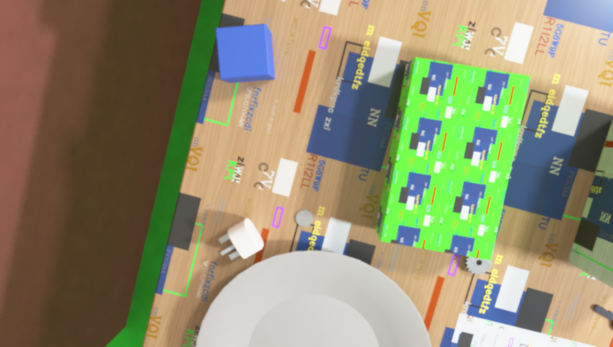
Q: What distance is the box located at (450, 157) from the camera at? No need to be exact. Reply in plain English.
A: 0.48 meters or so.
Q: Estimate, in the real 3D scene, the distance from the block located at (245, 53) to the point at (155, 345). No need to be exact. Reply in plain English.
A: approx 0.36 meters
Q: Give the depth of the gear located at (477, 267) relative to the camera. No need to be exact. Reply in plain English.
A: It's roughly 0.54 meters from the lens.
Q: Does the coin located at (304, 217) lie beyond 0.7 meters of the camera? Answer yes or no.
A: No
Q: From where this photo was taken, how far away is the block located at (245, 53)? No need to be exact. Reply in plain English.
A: I'd estimate 0.49 meters.
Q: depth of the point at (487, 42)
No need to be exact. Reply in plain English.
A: I'd estimate 0.52 meters.
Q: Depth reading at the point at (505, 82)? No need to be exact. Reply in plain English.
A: The camera is 0.47 meters from the point at (505, 82).
